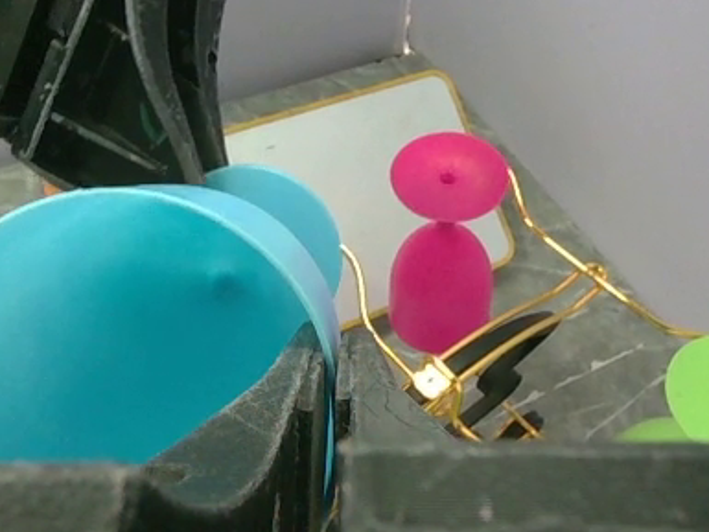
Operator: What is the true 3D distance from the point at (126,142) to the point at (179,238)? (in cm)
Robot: Best guess: 12.4 cm.
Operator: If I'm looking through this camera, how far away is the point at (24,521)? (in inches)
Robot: 1.3 in.
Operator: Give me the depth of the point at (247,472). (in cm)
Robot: Looks like 7.5 cm.
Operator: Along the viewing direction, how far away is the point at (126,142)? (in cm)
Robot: Close to 27.4 cm.
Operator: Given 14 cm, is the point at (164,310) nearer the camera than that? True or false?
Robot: False.
